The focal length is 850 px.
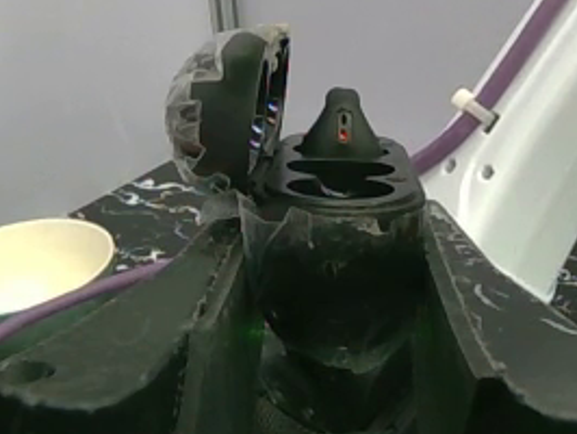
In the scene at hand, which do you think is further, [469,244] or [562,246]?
[562,246]

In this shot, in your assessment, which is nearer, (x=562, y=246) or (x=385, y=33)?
(x=562, y=246)

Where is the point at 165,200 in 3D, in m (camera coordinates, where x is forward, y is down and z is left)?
(0.969, -0.020, 0.137)

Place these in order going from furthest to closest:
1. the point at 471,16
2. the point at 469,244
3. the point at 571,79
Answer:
the point at 471,16 → the point at 571,79 → the point at 469,244

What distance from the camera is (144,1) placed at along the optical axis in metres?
0.979

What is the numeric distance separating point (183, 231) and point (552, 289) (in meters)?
0.614

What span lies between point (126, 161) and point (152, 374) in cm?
96.3

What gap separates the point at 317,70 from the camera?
1036mm

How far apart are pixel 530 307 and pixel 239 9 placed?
3.327ft

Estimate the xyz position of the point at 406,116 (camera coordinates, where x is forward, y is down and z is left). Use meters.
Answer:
(0.986, -0.119, -0.140)

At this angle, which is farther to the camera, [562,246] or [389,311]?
[562,246]

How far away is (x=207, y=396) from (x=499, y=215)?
23.1cm

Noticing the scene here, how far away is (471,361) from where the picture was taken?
0.080 m

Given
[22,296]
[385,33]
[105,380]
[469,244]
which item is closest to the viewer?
[105,380]

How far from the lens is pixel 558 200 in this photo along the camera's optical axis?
0.996 ft

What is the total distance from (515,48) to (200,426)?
0.854 feet

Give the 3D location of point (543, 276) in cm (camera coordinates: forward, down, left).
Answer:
(30.9, 2.2, -9.3)

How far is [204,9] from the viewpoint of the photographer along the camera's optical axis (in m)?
1.071

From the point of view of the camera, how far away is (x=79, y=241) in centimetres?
74.5

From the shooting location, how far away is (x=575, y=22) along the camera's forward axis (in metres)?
0.296

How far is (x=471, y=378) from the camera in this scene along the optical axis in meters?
0.076

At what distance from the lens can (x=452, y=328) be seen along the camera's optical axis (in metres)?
0.090

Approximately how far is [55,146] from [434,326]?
0.880 m
